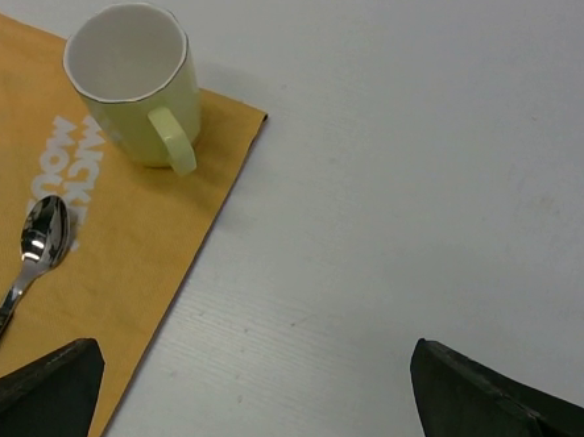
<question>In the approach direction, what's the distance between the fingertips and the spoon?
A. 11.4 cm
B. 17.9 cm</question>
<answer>B</answer>
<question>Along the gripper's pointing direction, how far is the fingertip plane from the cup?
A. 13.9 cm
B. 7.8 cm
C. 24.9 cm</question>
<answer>C</answer>
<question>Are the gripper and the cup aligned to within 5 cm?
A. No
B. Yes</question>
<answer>A</answer>
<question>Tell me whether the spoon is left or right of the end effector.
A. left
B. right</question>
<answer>A</answer>
